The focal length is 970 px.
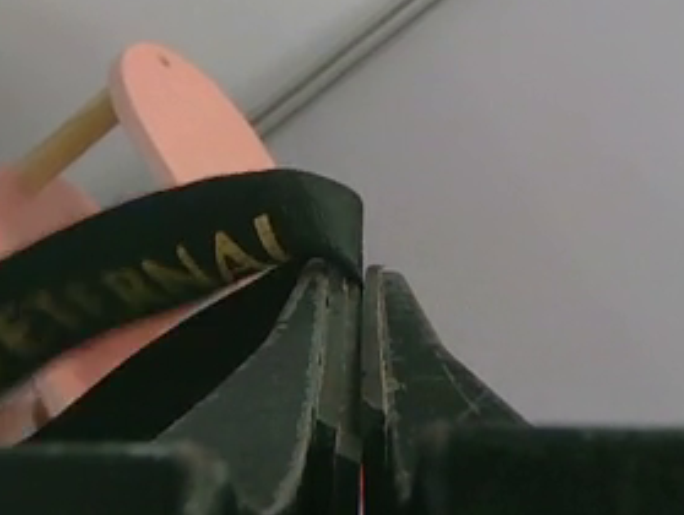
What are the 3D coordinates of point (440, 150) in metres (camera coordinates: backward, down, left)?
(-1.051, -0.118, -0.108)

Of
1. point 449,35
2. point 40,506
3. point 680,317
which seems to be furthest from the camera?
point 449,35

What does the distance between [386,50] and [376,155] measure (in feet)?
0.409

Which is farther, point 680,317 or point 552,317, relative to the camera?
point 552,317

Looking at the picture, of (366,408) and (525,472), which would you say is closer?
(525,472)

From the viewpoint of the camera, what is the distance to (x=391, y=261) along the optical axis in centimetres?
106.3

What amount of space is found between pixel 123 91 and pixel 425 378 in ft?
2.049

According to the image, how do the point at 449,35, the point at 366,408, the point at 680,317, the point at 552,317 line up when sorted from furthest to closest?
the point at 449,35 → the point at 552,317 → the point at 680,317 → the point at 366,408

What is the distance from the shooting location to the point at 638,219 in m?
0.937

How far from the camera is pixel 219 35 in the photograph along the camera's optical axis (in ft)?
3.303

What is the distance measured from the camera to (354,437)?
0.276 feet

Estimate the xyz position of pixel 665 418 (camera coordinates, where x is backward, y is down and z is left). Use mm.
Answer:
(-903, 148, -302)

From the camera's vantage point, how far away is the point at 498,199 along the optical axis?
1.010m

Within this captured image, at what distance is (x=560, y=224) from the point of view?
974mm

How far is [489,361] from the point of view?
3.261ft

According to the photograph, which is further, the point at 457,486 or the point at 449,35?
the point at 449,35

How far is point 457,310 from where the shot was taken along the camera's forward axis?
1.017m

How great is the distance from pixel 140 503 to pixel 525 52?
3.367 ft

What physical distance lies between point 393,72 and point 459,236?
21.0 cm

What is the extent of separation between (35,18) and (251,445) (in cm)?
86.1

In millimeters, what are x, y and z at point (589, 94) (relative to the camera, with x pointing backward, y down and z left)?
(-975, -168, -256)

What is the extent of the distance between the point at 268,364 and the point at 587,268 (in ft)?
2.924

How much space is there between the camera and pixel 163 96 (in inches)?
28.46
